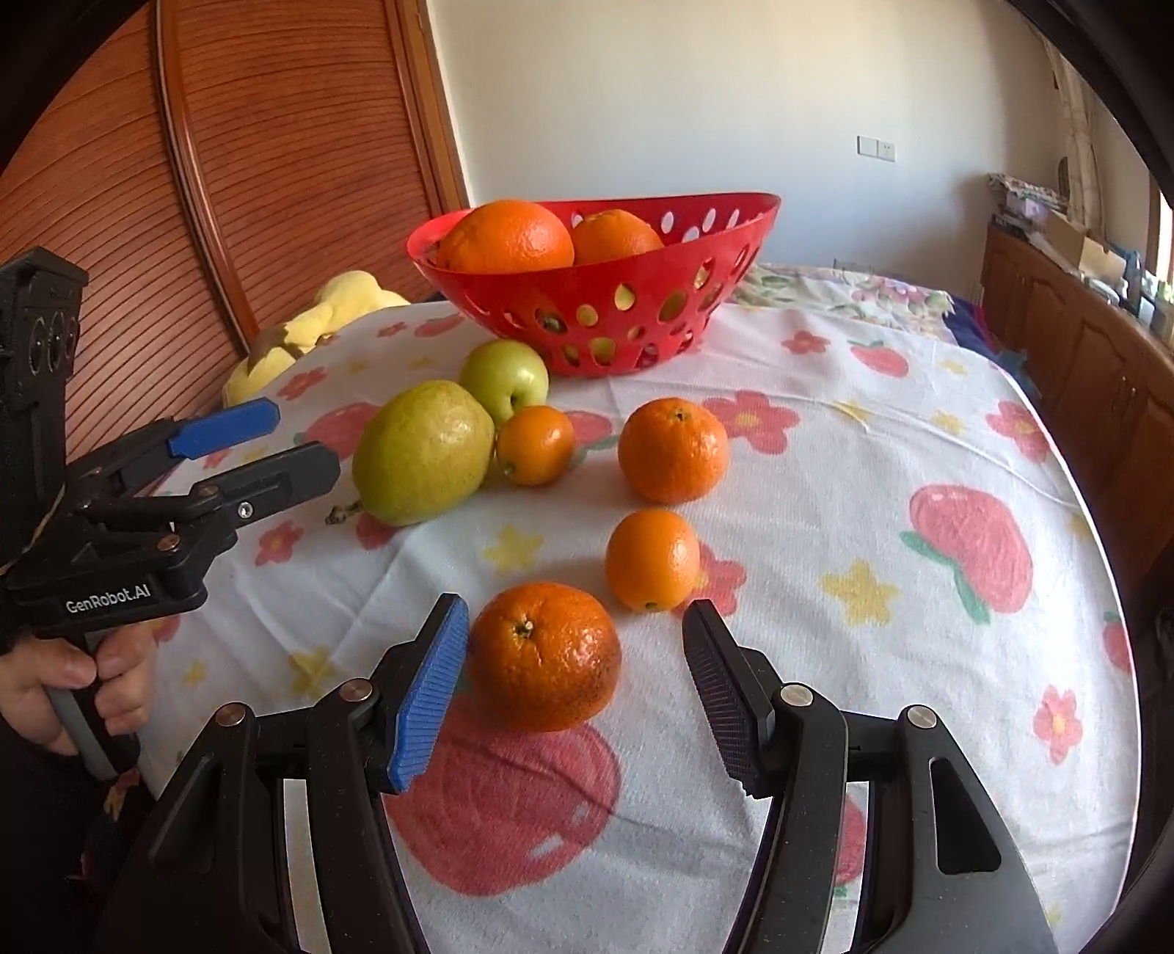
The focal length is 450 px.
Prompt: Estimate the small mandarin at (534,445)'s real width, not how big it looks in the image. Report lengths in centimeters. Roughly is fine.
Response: Around 4 centimeters.

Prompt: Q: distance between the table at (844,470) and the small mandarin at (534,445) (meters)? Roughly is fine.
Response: Around 0.15 meters.

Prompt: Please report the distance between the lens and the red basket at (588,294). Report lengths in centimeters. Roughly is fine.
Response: Around 20 centimeters.

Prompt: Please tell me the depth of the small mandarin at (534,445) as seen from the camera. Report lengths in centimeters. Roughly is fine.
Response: Around 20 centimeters.

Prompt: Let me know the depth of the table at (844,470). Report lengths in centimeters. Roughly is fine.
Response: Around 19 centimeters.

